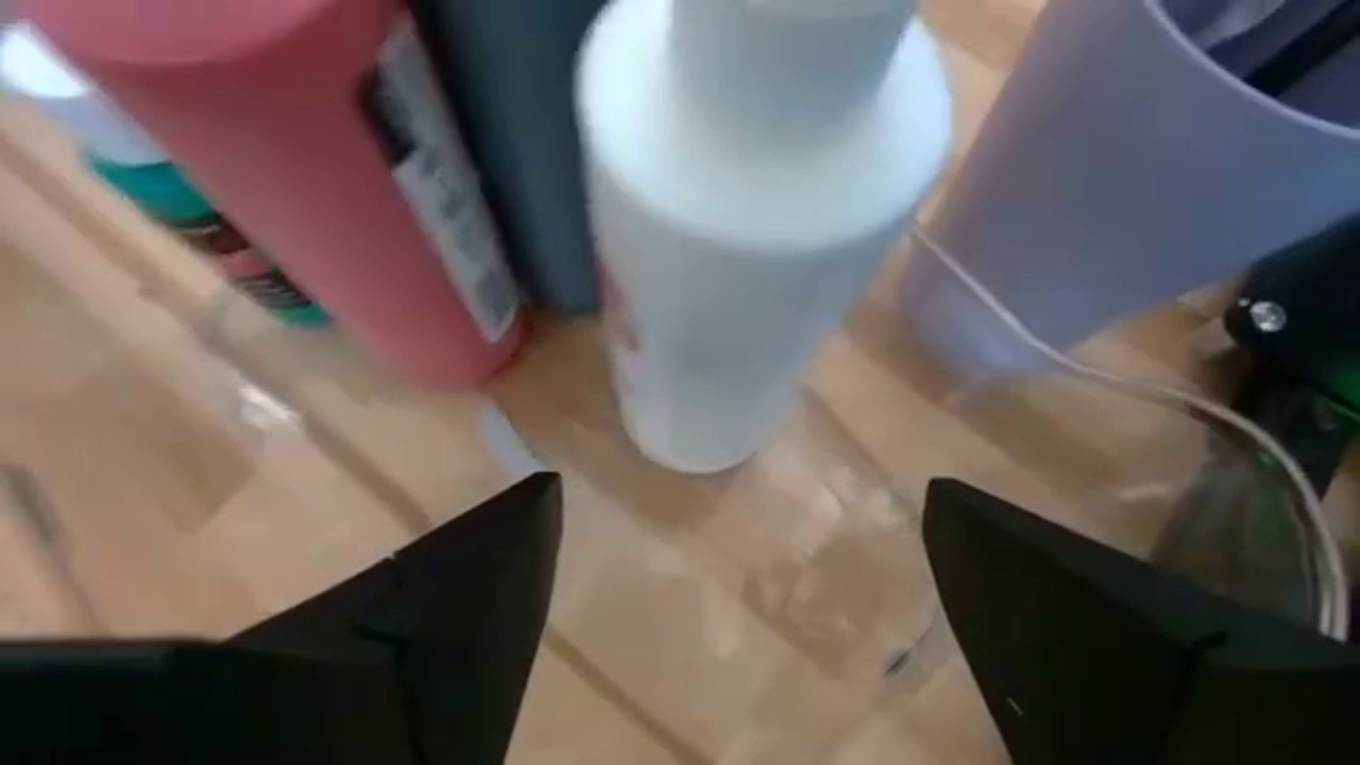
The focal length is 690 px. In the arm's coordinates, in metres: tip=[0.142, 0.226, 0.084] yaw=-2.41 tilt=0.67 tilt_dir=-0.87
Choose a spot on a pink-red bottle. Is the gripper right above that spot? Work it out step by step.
Pink-red bottle: at (281, 88)
Spot straight below the gripper: (707, 552)
Gap right in the picture ≈ -0.066 m
Gap up in the picture ≈ 0.052 m
Picture right, in the arm's axes = (cos(yaw), sin(yaw)) = (cos(-2.41), sin(-2.41)) = (-0.744, -0.668)
Picture up, in the arm's axes = (-sin(yaw), cos(yaw)) = (0.668, -0.744)
Move = gap right * picture right + gap up * picture up = -0.066 * (-0.744, -0.668) + 0.052 * (0.668, -0.744) = (0.084, 0.005) m
Goal = tip + move = (0.142, 0.226) + (0.084, 0.005) = (0.226, 0.231) m
Length of the move = sqrt(0.084^2 + 0.005^2) = 0.084 m
Lined up (within 0.02 m)? 0.084 >= 0.02, so no
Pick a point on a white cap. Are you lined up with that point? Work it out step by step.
White cap: at (780, 60)
Spot straight below the gripper: (707, 552)
Gap right in the picture ≈ -0.001 m
Gap up in the picture ≈ 0.037 m
Picture right, in the arm's axes = (cos(yaw), sin(yaw)) = (cos(-2.41), sin(-2.41)) = (-0.744, -0.668)
Picture up, in the arm's axes = (-sin(yaw), cos(yaw)) = (0.668, -0.744)
Move = gap right * picture right + gap up * picture up = -0.001 * (-0.744, -0.668) + 0.037 * (0.668, -0.744) = (0.025, -0.027) m
Goal = tip + move = (0.142, 0.226) + (0.025, -0.027) = (0.167, 0.199) m
Length of the move = sqrt(0.025^2 + (-0.027)^2) = 0.037 m
Lined up (within 0.02 m)? 0.037 >= 0.02, so no
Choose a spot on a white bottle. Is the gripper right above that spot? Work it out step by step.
White bottle: at (761, 105)
Spot straight below the gripper: (707, 552)
Gap right in the picture ≈ -0.002 m
Gap up in the picture ≈ 0.037 m
Picture right, in the arm's axes = (cos(yaw), sin(yaw)) = (cos(-2.41), sin(-2.41)) = (-0.744, -0.668)
Picture up, in the arm's axes = (-sin(yaw), cos(yaw)) = (0.668, -0.744)
Move = gap right * picture right + gap up * picture up = -0.002 * (-0.744, -0.668) + 0.037 * (0.668, -0.744) = (0.026, -0.026) m
Goal = tip + move = (0.142, 0.226) + (0.026, -0.026) = (0.168, 0.200) m
Length of the move = sqrt(0.026^2 + (-0.026)^2) = 0.037 m
Lined up (within 0.02 m)? 0.037 >= 0.02, so no
